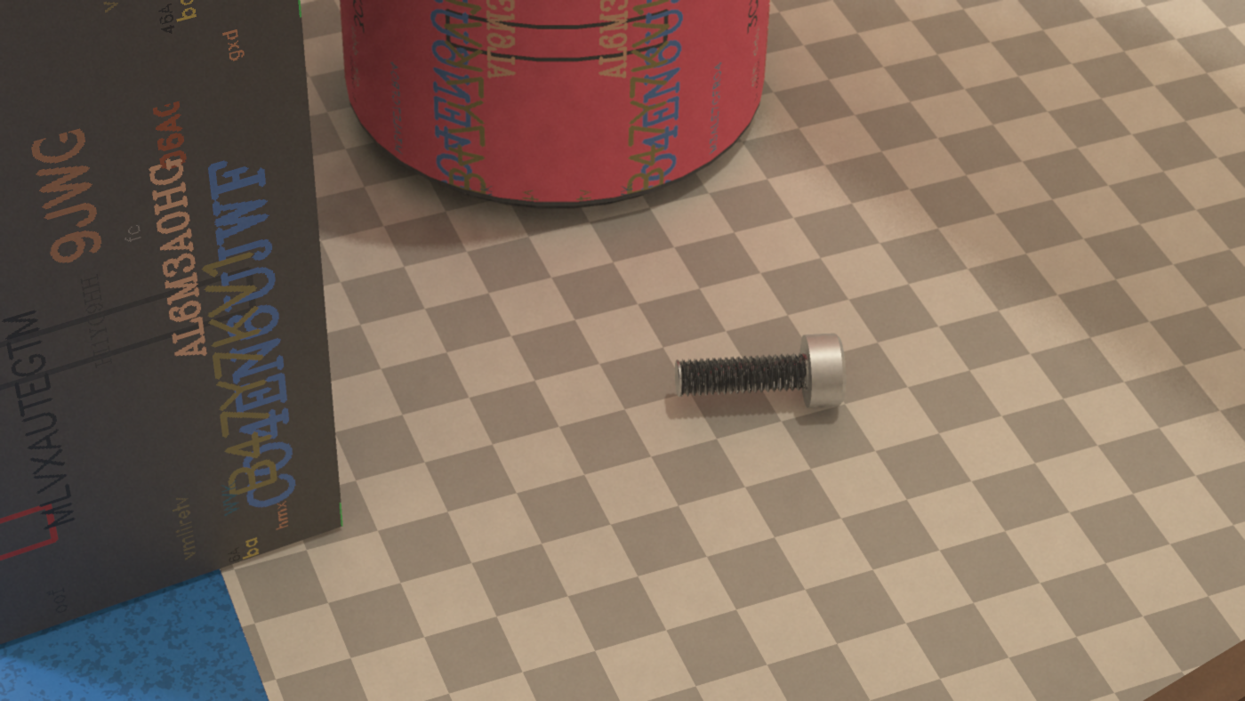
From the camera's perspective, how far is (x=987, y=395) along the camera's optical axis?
399 millimetres

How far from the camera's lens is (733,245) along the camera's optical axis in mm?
424

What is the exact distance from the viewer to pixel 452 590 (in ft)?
1.206

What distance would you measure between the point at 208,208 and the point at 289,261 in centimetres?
1.6

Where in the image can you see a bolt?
(773,373)

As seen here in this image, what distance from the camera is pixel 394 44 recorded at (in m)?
0.414

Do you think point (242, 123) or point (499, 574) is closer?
point (242, 123)

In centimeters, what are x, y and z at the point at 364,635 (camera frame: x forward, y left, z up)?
(36.1, 3.7, -4.0)

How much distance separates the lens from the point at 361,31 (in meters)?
0.422

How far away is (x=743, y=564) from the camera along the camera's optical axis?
0.372m

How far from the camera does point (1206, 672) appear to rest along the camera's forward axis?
0.320 meters

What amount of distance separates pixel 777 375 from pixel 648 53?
5.7 cm

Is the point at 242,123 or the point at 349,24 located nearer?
the point at 242,123

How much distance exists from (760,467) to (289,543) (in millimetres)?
72

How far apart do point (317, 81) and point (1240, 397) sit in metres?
0.170

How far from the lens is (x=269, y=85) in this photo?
1.038ft

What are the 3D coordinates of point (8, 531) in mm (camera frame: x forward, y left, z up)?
(344, 83, -25)
